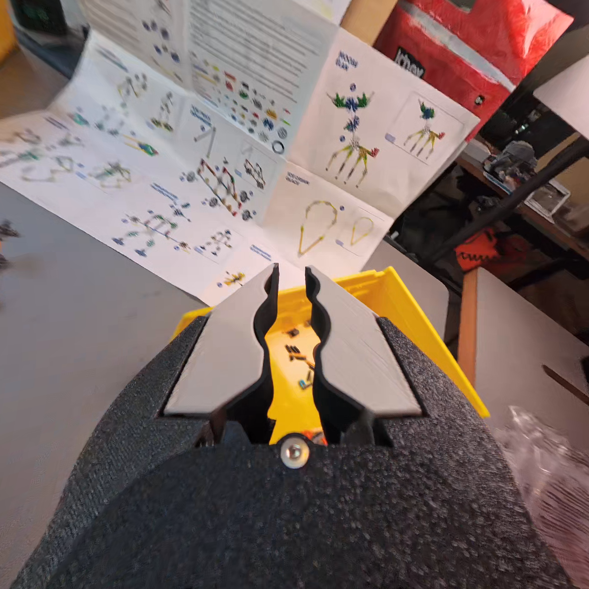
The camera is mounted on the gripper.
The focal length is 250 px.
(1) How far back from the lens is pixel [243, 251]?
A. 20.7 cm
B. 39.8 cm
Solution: B
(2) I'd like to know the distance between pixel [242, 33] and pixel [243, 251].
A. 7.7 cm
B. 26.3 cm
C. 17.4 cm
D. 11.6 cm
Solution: B
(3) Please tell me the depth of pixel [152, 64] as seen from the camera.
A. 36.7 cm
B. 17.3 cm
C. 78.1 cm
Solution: A
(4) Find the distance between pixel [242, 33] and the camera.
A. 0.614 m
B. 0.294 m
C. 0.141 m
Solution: B
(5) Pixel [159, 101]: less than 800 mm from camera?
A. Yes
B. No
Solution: A
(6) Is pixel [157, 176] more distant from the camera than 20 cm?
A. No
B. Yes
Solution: B
